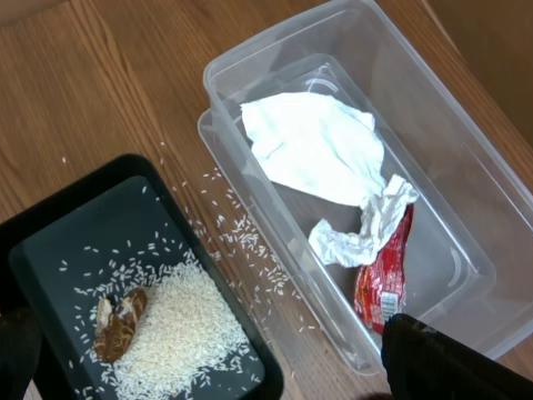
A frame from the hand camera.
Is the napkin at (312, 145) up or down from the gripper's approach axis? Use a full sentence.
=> To aim directly at the napkin at (312, 145), the end effector must shift, in its own frame, down.
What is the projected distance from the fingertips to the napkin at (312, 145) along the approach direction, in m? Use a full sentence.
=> The remaining forward travel before the fingers are even with the napkin at (312, 145) is 0.31 meters.
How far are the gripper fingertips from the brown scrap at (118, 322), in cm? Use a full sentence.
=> From the fingertips, the distance to the brown scrap at (118, 322) comes to 27 centimeters.
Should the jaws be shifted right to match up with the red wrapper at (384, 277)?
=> yep
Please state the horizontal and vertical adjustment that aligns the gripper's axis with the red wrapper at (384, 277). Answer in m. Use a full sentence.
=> Aligning the claw with the red wrapper at (384, 277) in the gripper frame takes 0.17 meters right and 0.15 meters down.
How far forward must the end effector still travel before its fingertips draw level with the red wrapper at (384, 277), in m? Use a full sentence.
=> The fingertips would draw level with the red wrapper at (384, 277) after a forward move of 0.22 meters.
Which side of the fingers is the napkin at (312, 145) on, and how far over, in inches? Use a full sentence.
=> I need to move sideways to line up with the napkin at (312, 145), and the move is 4 inches right.
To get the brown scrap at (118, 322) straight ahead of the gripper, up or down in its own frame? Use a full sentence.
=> In the gripper's frame, pointing straight at the brown scrap at (118, 322) requires the gripper to move down.
